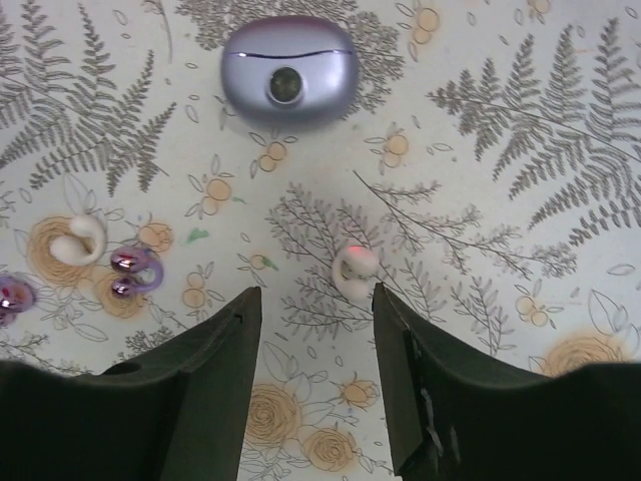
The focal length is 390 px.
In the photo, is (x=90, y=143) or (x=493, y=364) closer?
(x=493, y=364)

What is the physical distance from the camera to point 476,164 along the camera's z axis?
0.20m

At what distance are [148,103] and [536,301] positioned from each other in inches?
8.87

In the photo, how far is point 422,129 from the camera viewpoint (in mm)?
194

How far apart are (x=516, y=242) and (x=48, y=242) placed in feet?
0.83

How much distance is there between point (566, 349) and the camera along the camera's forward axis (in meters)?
0.20

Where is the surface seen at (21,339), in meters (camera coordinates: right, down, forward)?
(-0.176, 0.055, 0.228)

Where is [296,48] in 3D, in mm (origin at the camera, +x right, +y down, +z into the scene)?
(-10, -84, 168)

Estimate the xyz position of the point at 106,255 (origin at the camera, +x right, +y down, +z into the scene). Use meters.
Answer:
(-0.119, 0.006, 0.217)

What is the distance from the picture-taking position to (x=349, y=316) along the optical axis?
21.1 centimetres

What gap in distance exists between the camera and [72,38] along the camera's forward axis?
0.661 feet

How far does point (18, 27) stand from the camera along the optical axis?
203 mm

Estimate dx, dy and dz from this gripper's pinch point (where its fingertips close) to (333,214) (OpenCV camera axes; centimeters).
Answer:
(0.8, -3.5, 5.4)

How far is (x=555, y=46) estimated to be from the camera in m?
0.18

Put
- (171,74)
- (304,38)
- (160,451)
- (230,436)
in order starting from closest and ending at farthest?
(160,451)
(230,436)
(304,38)
(171,74)

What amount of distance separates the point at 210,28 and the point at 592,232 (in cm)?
21.7

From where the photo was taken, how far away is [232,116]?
0.659 ft

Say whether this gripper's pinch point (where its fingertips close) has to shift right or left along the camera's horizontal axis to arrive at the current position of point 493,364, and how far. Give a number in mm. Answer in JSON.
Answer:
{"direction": "right", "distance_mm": 36}

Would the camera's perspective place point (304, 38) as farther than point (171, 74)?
No

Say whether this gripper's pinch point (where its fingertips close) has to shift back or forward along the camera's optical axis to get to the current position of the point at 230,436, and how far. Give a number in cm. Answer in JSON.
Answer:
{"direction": "back", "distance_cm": 5.0}

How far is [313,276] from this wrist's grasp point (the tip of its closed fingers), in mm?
60

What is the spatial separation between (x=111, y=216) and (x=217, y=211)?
6.0cm

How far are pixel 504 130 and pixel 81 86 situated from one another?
0.22m

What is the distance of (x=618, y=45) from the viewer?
0.18 metres

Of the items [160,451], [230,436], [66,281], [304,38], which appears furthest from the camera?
[66,281]

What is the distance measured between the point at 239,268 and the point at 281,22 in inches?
4.71

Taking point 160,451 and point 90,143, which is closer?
point 160,451
